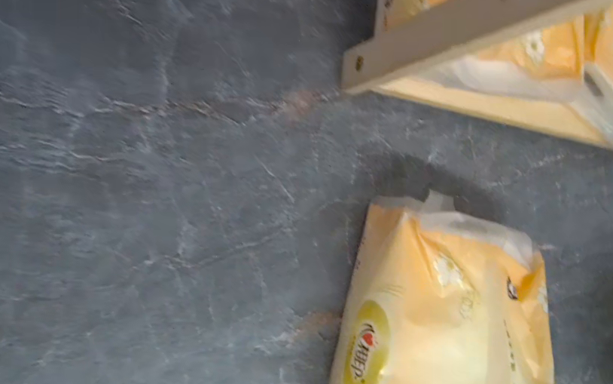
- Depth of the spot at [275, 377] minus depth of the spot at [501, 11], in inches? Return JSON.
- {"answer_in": 3.8}
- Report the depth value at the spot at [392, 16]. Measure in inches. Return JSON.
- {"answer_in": 8.7}
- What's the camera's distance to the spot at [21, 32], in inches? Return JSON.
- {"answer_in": 8.1}
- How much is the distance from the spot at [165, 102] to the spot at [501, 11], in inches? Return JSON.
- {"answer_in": 5.7}
